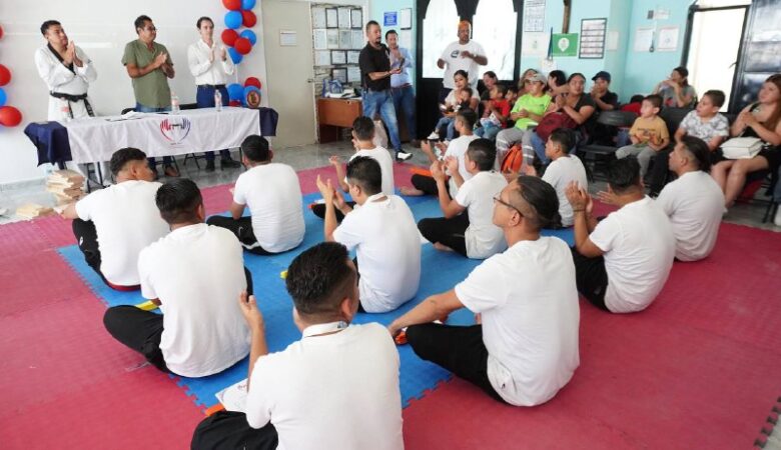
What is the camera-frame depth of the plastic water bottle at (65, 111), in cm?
584.4
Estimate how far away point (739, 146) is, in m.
4.88
